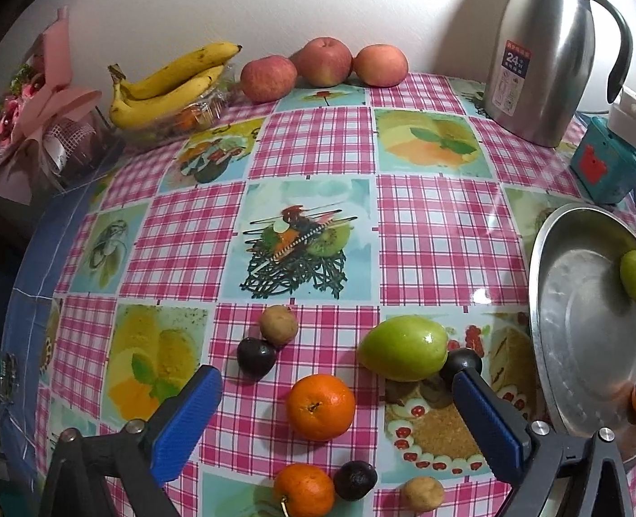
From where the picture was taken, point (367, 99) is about 31 cm away.
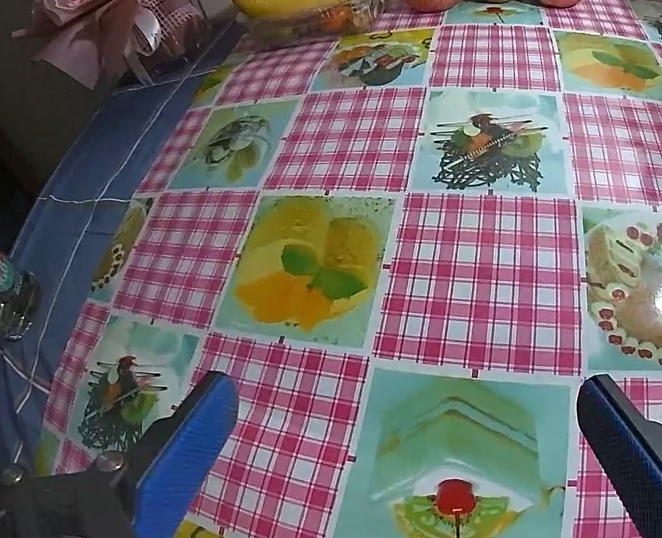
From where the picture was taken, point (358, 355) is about 24 cm away.
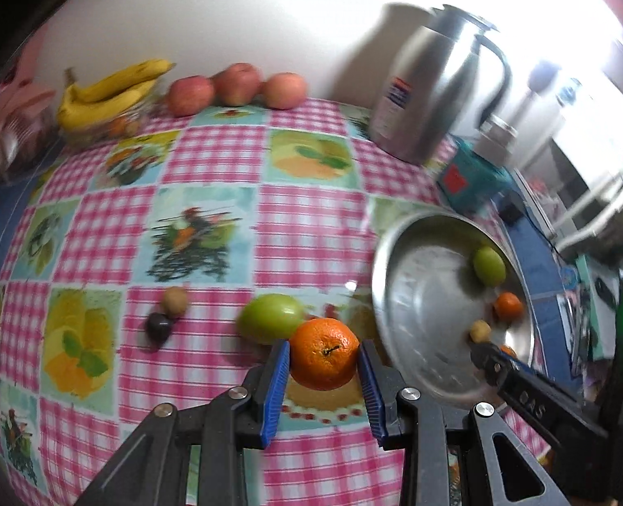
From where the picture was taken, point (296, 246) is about 24 cm away.
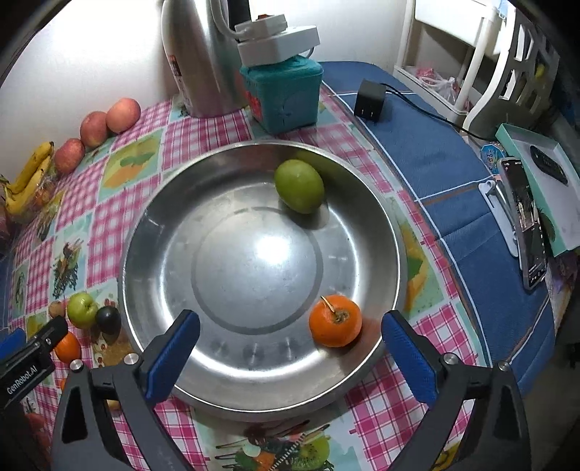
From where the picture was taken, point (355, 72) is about 33 cm away.
